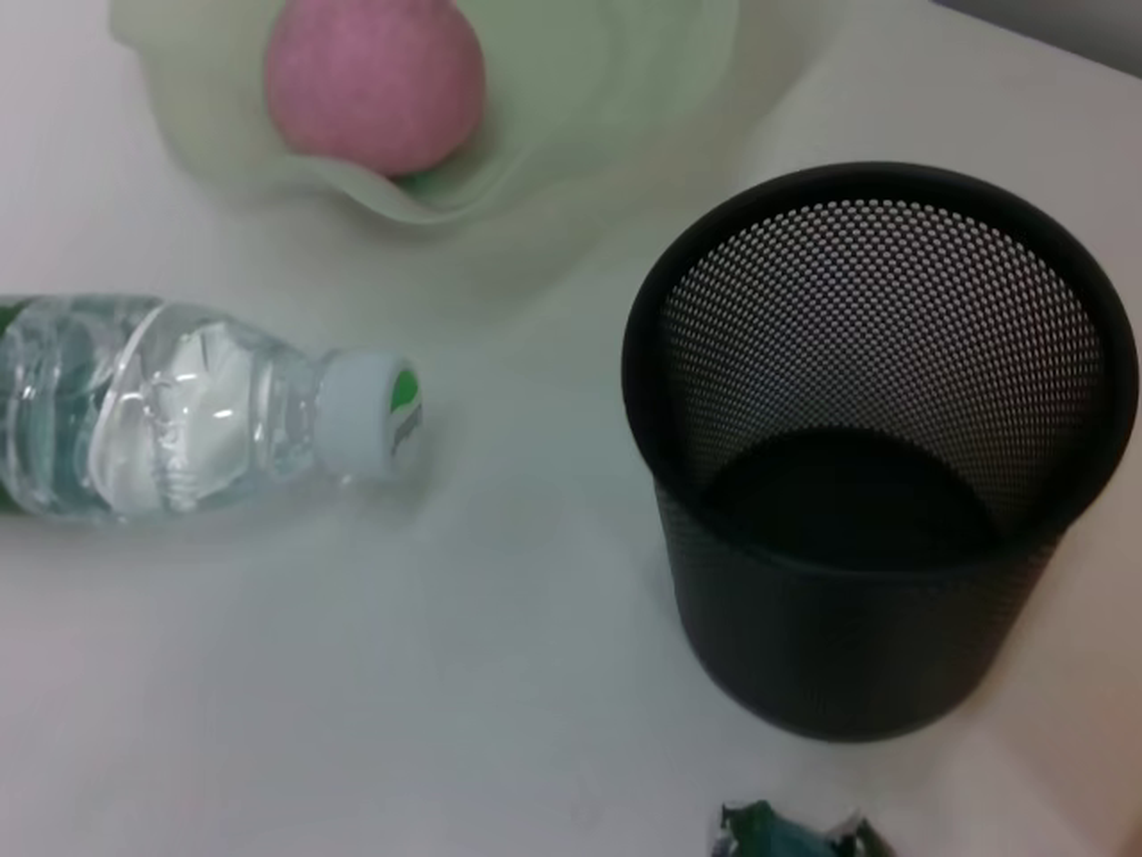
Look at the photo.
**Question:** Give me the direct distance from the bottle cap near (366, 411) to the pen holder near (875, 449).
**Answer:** About 5.0 inches

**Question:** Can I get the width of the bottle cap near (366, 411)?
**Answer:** About 1.1 inches

